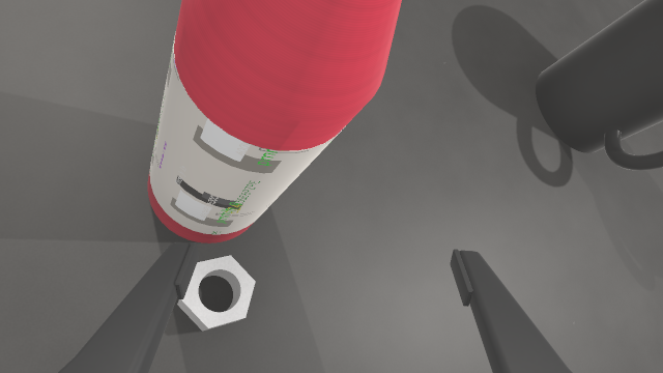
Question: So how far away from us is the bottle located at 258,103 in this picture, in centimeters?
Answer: 9.7

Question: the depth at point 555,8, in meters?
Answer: 0.389

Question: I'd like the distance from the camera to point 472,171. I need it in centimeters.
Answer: 27.9

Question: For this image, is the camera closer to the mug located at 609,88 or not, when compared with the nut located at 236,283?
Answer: No

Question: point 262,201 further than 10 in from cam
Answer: No

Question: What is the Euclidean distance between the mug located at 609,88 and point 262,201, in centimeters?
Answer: 24.7

